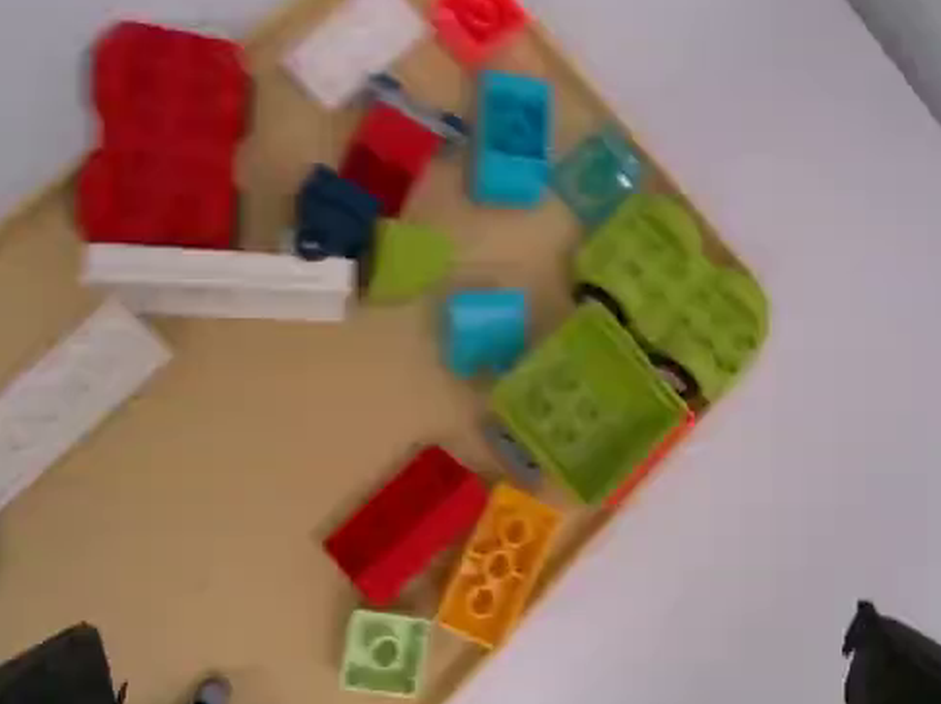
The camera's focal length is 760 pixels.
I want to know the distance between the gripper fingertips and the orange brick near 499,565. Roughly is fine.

23 cm

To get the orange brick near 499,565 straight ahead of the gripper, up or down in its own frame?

down

